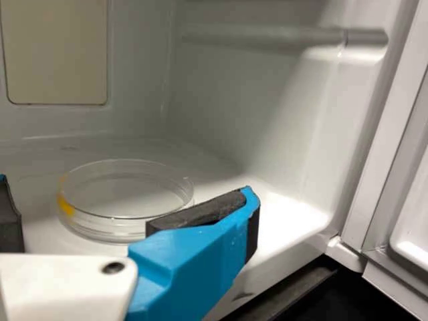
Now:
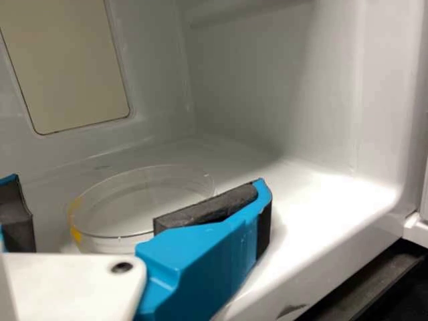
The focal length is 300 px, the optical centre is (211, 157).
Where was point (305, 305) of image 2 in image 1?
[252, 294]
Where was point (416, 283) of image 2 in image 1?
[329, 292]
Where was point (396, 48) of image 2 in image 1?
[349, 111]
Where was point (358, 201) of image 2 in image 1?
[300, 219]
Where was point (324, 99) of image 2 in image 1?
[288, 134]
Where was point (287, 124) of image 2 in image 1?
[254, 147]
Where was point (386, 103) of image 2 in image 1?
[334, 149]
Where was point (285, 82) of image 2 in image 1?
[259, 113]
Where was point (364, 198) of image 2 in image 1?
[304, 218]
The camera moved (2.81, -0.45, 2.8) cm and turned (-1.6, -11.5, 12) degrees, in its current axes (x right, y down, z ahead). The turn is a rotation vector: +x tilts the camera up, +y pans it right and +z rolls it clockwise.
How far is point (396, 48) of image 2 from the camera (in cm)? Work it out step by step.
Match in image 1: (349, 111)
Lens distortion: small
Without the rotation = (349, 111) rotated by (1.6, 11.5, -12) degrees = (415, 58)
Disparity in x = 415 − 396 = 19 px
Pixels from centre = 415 − 211 = 204 px
Depth = (focal length × move right − pixels from centre × move ahead) / disparity = (300 × 2.81 − 204 × 2.8) / 19 = (843 − 571.2) / 19 = 271.8 / 19 = 14.3 cm
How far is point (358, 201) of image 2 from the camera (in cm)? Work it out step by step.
Match in image 1: (300, 219)
Lens distortion: small
Without the rotation = (300, 219) rotated by (1.6, 11.5, -12) degrees = (381, 187)
Disparity in x = 381 − 358 = 23 px
Pixels from centre = 381 − 211 = 170 px
Depth = (focal length × move right − pixels from centre × move ahead) / disparity = (300 × 2.81 − 170 × 2.8) / 23 = (843 − 476) / 23 = 367 / 23 = 16.0 cm
